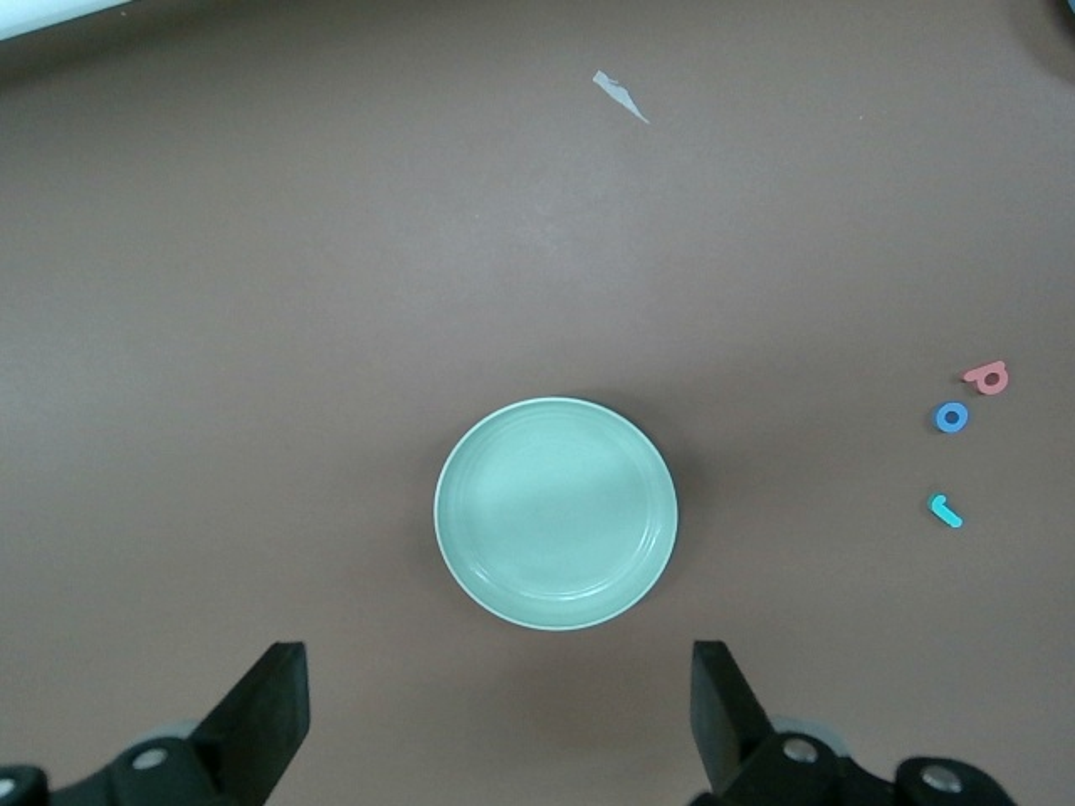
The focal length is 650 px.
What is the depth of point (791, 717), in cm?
57.4
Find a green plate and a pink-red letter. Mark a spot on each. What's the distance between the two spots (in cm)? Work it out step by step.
Green plate: pixel (555, 512), depth ≈ 54.9 cm
Pink-red letter: pixel (986, 378), depth ≈ 51.6 cm
Offset in the image plane ≈ 36.2 cm
Depth offset = 54.9 - 51.6 = 3.3 cm
Total distance = √(offset in the image plane² + depth offset²) = √(36.2² + 3.3²) = 36.4 cm
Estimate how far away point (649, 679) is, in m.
0.57
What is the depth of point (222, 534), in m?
0.57
